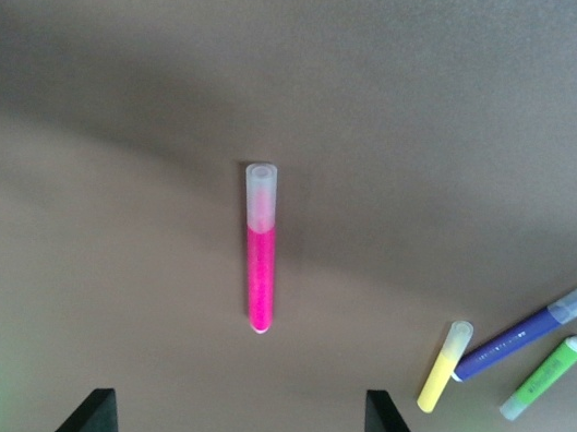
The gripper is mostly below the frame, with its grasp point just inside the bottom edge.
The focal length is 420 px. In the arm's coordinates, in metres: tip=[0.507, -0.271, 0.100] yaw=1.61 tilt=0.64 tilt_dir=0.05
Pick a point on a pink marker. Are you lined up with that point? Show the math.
Pink marker: pixel (261, 253)
Going straight down, the gripper lands at: (245, 244)
Offset right in the image ≈ 0.009 m
Offset up in the image ≈ -0.005 m
Image right, in the arm's axes = (cos(yaw), sin(yaw)) = (cos(1.61), sin(1.61)) = (-0.039, 0.999)
Image up, in the arm's axes = (-sin(yaw), cos(yaw)) = (-0.999, -0.039)
Move = offset right * image right + offset up * image up = 0.009 * (-0.039, 0.999) + (-0.005) * (-0.999, -0.039) = (0.005, 0.009) m
Target = tip + move = (0.507, -0.271) + (0.005, 0.009) = (0.512, -0.262) m
Distance to move = sqrt(0.005^2 + 0.009^2) = 0.010 m
Lined up (within 0.02 m)? 0.010 < 0.02, so yes
